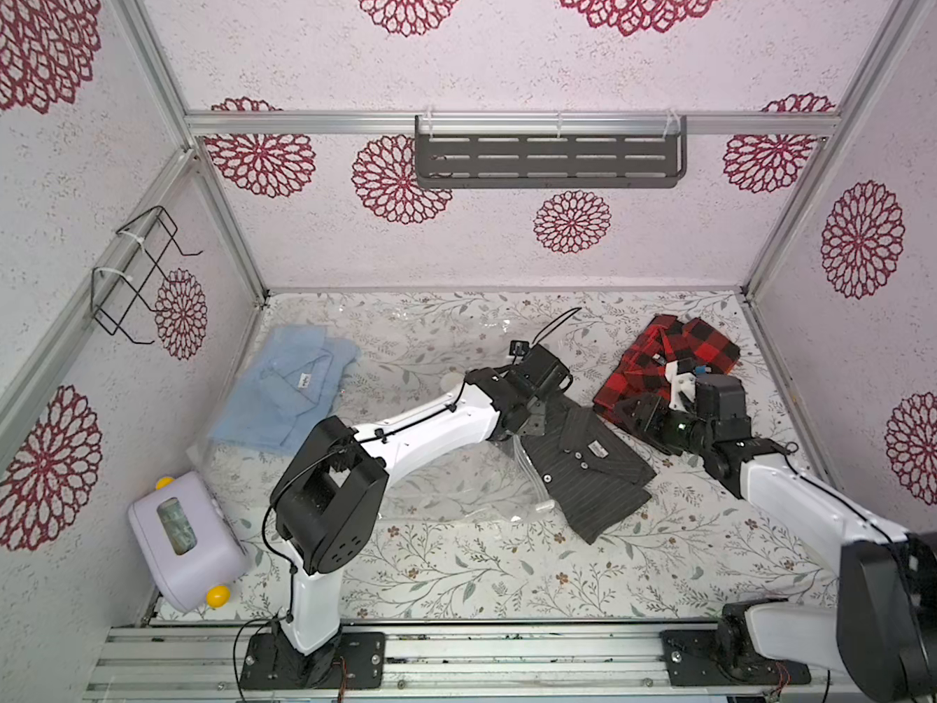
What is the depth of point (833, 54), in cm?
87.4
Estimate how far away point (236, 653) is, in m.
0.718
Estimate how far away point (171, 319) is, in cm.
94.3
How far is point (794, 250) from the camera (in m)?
1.134
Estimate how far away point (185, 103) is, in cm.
92.6
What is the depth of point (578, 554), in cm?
85.8
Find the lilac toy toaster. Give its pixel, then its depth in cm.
(190, 551), 76.3 cm
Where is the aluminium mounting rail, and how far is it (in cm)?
(466, 664), 76.6 cm
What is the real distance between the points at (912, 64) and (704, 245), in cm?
46.3
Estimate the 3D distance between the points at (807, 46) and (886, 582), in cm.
84.3
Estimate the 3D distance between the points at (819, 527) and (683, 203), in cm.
76.9
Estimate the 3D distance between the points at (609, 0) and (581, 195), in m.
0.359
